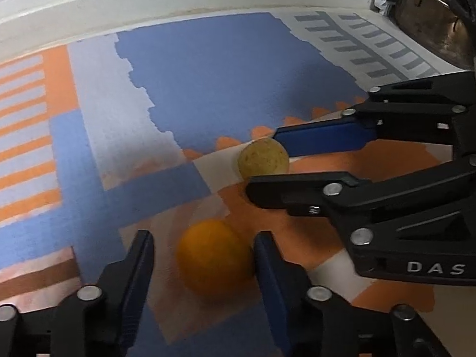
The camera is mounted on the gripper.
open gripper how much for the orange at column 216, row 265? 1.2 inches
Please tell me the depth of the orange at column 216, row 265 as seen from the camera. 4.2 inches
